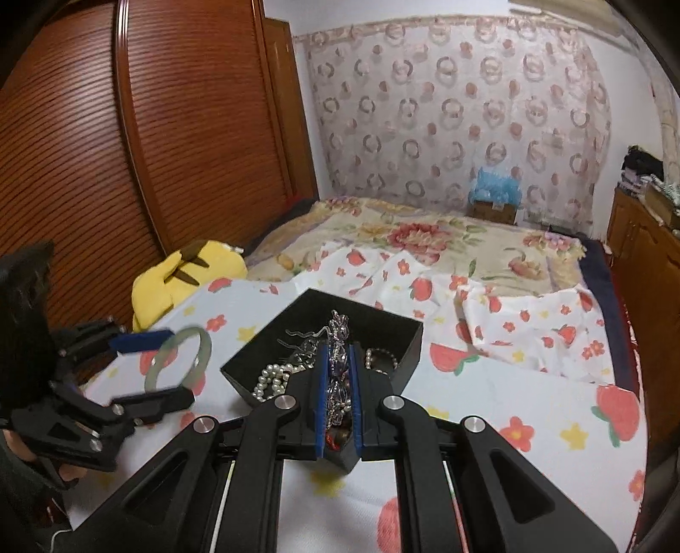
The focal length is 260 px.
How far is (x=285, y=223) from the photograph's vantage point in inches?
46.45

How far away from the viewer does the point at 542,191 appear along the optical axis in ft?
4.359

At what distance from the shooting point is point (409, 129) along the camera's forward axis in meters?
1.627

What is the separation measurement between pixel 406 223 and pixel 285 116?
816 millimetres

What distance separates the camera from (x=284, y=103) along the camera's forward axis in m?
1.060

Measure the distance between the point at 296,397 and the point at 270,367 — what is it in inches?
7.02

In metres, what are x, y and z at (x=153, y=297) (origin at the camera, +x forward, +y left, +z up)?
(0.541, 0.470, -0.025)

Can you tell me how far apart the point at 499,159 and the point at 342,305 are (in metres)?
1.856

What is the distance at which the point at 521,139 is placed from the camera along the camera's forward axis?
123.9 cm

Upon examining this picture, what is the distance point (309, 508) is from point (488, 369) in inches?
8.07

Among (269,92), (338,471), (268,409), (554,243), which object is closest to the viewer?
(268,409)

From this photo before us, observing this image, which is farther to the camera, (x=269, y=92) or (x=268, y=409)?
(x=269, y=92)

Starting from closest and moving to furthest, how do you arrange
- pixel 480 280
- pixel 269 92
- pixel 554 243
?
pixel 480 280, pixel 554 243, pixel 269 92

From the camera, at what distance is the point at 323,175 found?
7.232 ft

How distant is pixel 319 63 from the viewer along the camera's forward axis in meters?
1.558

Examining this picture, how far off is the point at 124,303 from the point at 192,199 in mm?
461

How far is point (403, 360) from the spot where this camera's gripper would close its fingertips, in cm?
7.8

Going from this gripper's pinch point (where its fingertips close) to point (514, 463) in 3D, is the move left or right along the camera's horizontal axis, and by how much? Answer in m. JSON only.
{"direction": "right", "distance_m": 0.046}

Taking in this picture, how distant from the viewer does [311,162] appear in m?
2.076

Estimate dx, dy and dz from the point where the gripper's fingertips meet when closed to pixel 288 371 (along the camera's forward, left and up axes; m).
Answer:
(0.110, 0.050, -0.044)

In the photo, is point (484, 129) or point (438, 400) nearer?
point (438, 400)

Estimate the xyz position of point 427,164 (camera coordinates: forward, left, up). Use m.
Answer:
(1.724, -0.662, 0.913)

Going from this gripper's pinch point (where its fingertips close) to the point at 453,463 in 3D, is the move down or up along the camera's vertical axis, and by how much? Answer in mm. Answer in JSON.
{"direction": "down", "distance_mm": 17}

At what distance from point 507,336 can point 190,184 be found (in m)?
1.118

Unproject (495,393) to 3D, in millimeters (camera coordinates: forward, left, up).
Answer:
(196, -145, -98)

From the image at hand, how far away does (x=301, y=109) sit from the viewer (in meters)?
1.791

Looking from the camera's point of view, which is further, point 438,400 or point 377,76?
point 377,76
